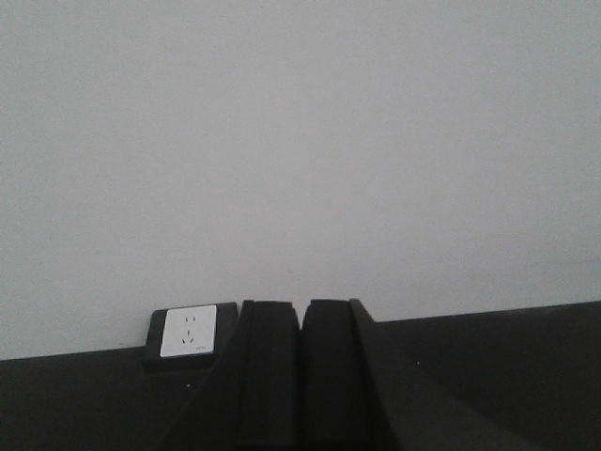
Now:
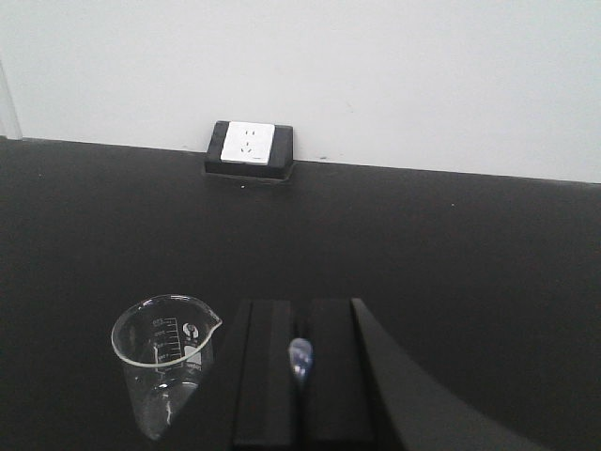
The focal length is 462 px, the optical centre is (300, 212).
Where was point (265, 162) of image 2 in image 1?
[210, 350]
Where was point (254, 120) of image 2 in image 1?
[194, 304]
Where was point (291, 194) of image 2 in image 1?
hidden
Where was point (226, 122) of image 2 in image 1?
[164, 311]
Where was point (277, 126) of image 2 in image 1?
[219, 305]
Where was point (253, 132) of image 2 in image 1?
[193, 318]
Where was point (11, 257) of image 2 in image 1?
out of view
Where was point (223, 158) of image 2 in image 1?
[163, 354]
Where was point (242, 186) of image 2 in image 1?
[188, 385]
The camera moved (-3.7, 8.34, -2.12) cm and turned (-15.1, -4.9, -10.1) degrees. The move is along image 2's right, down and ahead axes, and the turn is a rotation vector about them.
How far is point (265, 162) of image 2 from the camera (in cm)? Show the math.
Same point in image 1: (210, 350)
Lens distortion: small
Corrected for the turn = (210, 350) rotated by (15.1, 4.9, 10.1) degrees = (242, 210)
Disparity in y = 210 − 162 = 48 px
Pixels from centre = 210 − 212 = -2 px
Depth = (focal length × move down − pixels from centre × move ahead) / disparity = (462 × 8.34 − (-2) × (-2.12)) / 48 = (3853.08 − 4.24) / 48 = 3848.84 / 48 = 80.2 cm
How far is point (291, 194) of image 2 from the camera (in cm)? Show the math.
Same point in image 1: hidden, so can't triangulate
Estimated depth ≈ 75.3 cm
